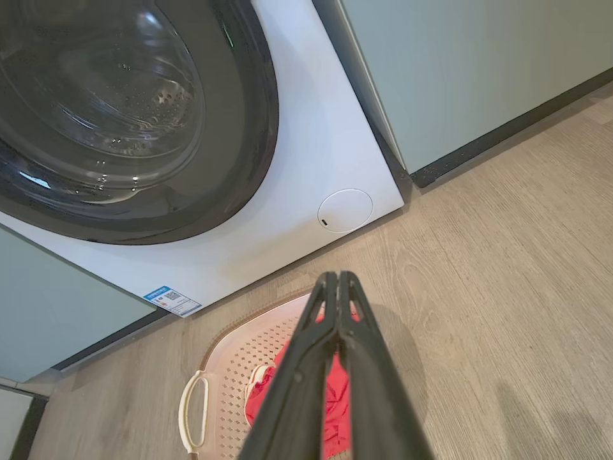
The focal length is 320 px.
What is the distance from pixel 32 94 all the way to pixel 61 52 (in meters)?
0.081

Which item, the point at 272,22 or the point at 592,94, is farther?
the point at 592,94

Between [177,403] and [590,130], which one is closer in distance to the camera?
[590,130]

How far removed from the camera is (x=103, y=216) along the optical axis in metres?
0.542

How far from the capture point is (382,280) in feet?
1.962

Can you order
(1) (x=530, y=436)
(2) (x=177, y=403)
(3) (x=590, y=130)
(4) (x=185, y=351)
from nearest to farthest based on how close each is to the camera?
(1) (x=530, y=436) → (3) (x=590, y=130) → (2) (x=177, y=403) → (4) (x=185, y=351)

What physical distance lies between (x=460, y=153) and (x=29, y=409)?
1362mm

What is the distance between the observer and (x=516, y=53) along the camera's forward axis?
46.8 centimetres

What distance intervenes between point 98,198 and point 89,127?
115 millimetres

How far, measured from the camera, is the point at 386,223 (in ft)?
2.207

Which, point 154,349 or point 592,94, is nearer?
point 592,94

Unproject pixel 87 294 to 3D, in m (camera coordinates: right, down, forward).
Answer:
(-0.472, 0.138, 0.709)

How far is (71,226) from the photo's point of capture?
1.755 ft

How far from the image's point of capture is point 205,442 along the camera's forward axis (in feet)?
1.455

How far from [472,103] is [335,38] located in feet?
0.866

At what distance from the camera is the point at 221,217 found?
1.794 feet

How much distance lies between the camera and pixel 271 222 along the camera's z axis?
2.030ft

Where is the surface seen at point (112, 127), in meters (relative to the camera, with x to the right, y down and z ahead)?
(-0.288, -0.152, 0.484)

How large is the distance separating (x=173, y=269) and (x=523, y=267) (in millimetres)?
651

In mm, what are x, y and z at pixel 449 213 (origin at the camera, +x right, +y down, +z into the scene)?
(285, -34, 606)

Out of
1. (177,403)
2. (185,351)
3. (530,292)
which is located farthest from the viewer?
(185,351)

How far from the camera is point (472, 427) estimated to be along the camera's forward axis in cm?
38.8

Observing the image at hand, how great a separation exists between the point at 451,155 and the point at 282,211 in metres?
0.346
